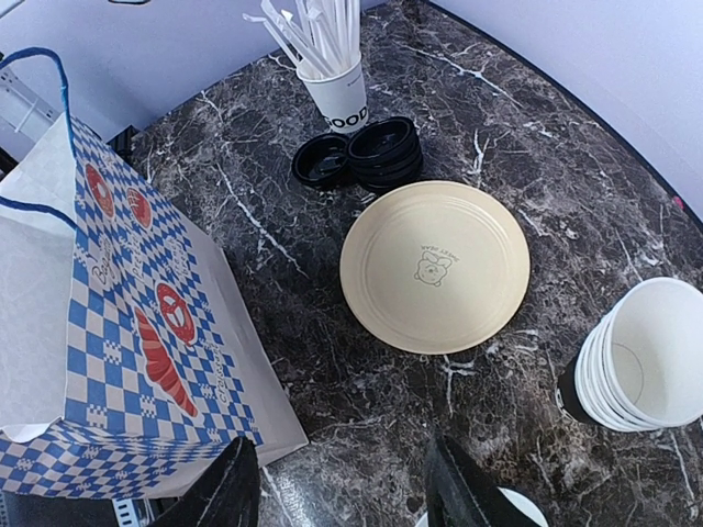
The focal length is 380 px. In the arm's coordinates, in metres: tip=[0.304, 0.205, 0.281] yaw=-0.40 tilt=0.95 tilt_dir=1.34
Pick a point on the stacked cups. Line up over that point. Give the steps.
Stacked cups: pixel (648, 368)
Going straight down, the gripper lands at: (408, 446)
Offset right in the picture ~ 0.164 m
Offset up in the picture ~ 0.026 m
Picture right, in the arm's axes = (cos(yaw), sin(yaw)) = (cos(-0.40), sin(-0.40)) = (0.921, -0.389)
Picture up, in the arm's axes = (-sin(yaw), cos(yaw)) = (0.389, 0.921)
Move = offset right * picture right + offset up * picture up = 0.164 * (0.921, -0.389) + 0.026 * (0.389, 0.921) = (0.161, -0.040) m
Target = tip + move = (0.304, 0.205) + (0.161, -0.040) = (0.465, 0.165) m
Length of the move = sqrt(0.161**2 + (-0.040)**2) = 0.166 m
Lined up already (within 0.02 m)? 0.166 >= 0.02, so no
